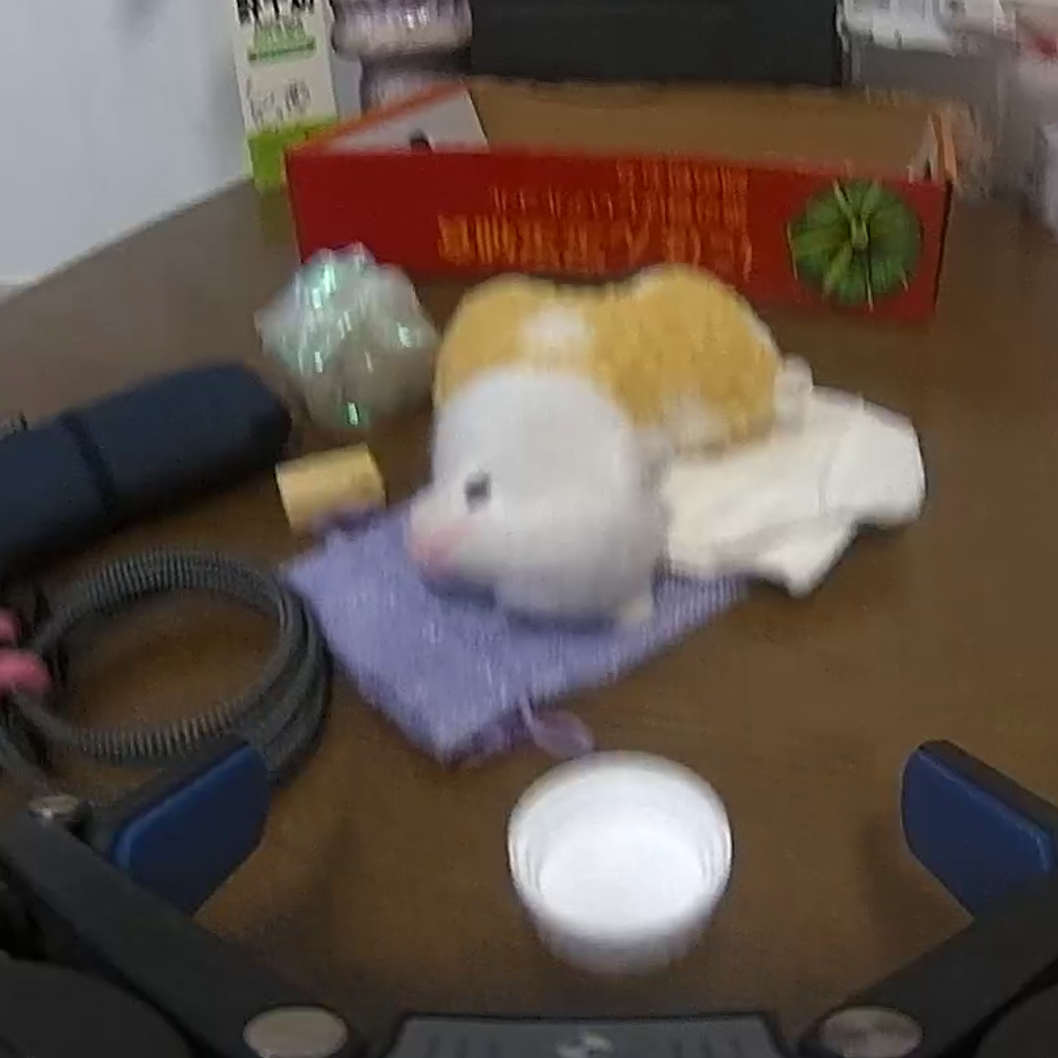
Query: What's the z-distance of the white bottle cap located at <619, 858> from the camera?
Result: 17.0 cm
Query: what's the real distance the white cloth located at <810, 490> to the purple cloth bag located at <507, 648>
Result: 9.4 cm
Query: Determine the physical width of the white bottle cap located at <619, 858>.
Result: 4.1 cm
